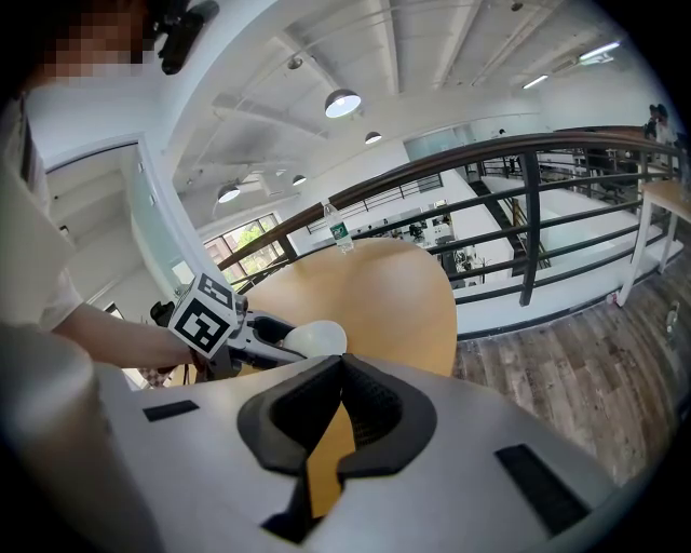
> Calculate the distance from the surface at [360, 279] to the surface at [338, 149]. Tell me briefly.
Around 680 cm.
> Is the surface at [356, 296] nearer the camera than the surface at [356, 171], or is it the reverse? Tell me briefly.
The surface at [356, 296], it seems.
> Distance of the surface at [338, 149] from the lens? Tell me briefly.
Looks like 543 cm.
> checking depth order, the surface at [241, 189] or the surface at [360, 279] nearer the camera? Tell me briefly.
Looks like the surface at [360, 279].
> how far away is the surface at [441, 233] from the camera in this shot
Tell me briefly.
529 cm or so.
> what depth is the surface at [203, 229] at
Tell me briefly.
Its depth is about 343 cm.
